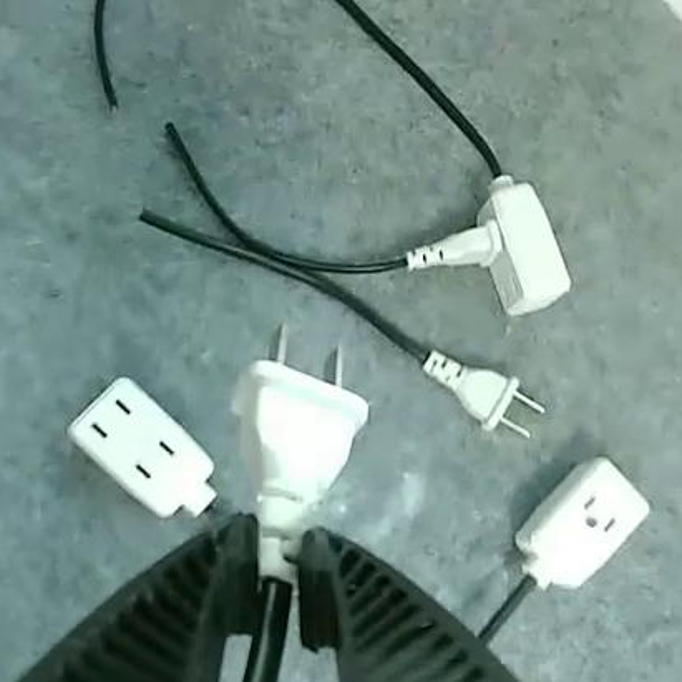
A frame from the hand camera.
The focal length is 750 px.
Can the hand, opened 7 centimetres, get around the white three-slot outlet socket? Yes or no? Yes
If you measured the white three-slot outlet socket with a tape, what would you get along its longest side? ~5.8 centimetres
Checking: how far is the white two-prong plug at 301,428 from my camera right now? ~13.9 centimetres
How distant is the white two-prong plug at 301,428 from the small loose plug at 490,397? ~18.8 centimetres
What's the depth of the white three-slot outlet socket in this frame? ~27.5 centimetres
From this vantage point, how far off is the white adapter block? ~30.4 centimetres
